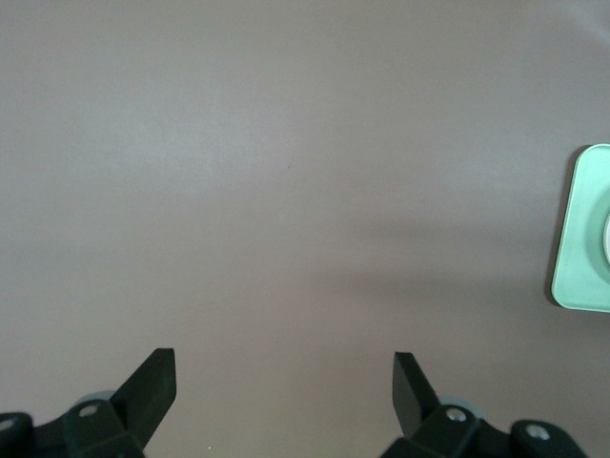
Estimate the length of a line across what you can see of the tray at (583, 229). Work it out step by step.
True size ≈ 25.2 cm
Edge pixels: (580, 154), (580, 309)
Size in pixels = 309 - 154 = 155 px
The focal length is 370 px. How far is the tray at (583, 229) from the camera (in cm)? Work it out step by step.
Distance = focal length · true size / size in pixels = 370 · 25.2 / 155 = 60.2 cm
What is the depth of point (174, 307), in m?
0.617
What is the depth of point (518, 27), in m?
0.556
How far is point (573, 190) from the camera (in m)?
0.579
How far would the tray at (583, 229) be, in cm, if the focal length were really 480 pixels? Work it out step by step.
Distance = focal length · true size / size in pixels = 480 · 25.2 / 155 = 78.0 cm
